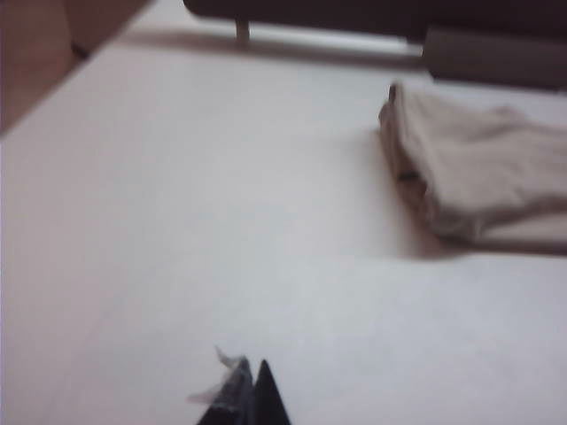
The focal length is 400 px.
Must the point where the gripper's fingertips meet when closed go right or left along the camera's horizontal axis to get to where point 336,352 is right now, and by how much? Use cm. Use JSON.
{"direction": "right", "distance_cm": 3.8}

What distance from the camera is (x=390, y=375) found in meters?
0.245

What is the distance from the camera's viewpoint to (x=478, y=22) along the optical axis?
686 millimetres

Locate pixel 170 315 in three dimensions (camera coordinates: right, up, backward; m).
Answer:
(-0.079, -0.067, -0.266)

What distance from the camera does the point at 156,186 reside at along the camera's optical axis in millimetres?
373

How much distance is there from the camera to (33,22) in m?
2.104

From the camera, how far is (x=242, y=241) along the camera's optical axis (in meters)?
0.325

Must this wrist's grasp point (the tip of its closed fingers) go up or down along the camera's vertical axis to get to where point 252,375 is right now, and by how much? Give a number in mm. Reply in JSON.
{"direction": "down", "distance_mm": 57}

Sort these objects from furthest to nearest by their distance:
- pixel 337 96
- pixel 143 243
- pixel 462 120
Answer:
pixel 337 96 > pixel 462 120 > pixel 143 243

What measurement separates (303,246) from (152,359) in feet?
0.456

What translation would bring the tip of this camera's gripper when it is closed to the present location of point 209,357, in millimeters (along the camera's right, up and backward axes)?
(-40, -49, -150)

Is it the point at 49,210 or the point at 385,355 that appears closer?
the point at 385,355

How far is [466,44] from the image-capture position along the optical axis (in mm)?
685

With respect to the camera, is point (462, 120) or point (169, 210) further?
point (462, 120)

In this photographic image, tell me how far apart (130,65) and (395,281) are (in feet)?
1.650

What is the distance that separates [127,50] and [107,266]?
1.546ft

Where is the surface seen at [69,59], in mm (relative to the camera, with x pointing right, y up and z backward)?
(-1196, 832, -2182)

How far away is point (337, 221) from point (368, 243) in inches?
1.40

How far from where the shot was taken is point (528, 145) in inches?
18.29

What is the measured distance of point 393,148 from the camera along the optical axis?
1.374 ft

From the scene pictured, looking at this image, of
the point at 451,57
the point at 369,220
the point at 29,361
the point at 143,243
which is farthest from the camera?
the point at 451,57

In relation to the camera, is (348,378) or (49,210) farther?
(49,210)

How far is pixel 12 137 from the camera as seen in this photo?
16.42 inches

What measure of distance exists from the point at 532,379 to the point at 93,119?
477mm

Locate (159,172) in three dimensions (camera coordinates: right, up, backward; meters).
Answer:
(-0.127, 0.040, -0.390)

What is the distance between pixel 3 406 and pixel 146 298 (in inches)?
3.71

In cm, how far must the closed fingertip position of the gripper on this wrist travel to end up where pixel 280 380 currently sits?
15.5
